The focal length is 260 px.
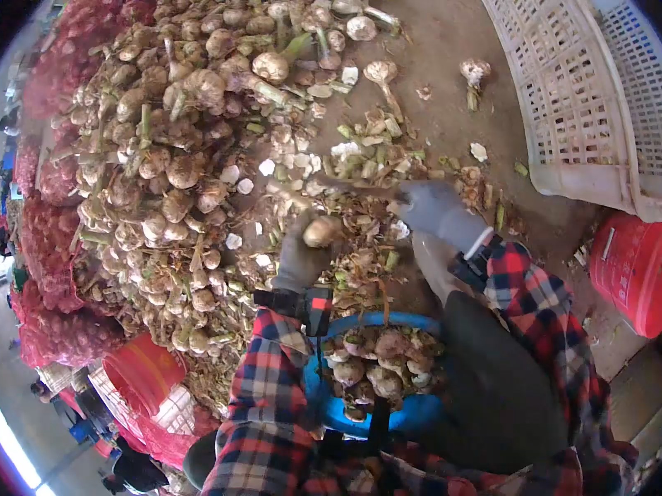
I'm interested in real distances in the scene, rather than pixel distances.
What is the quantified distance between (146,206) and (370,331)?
0.46m

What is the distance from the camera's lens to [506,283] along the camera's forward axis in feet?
0.80

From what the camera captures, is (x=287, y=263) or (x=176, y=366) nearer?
(x=287, y=263)

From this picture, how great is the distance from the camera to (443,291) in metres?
0.39

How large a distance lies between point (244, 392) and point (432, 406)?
39.8 cm

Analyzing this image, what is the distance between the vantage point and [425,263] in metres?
0.42

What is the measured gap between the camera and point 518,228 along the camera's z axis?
15.89 inches

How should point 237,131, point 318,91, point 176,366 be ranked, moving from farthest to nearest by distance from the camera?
point 176,366 > point 237,131 > point 318,91

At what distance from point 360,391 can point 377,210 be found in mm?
374

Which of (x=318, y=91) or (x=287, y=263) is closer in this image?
(x=287, y=263)

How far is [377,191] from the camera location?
12.61 inches

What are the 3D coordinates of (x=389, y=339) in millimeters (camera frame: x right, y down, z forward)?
(94, 149, 387)

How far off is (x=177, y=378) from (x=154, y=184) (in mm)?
678

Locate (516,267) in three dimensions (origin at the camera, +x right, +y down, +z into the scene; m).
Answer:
(0.211, 0.022, 0.234)

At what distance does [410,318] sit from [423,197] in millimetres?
189

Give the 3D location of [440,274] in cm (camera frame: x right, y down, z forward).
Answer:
(18.2, 4.4, 39.2)

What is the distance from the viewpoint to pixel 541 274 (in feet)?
0.73

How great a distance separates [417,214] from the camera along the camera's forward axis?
319 millimetres

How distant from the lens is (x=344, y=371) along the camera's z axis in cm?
44.8

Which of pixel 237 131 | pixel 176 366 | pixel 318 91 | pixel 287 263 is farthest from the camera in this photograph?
pixel 176 366

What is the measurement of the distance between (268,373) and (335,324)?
0.543 feet

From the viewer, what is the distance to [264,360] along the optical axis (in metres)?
0.29

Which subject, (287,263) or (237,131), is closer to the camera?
(287,263)
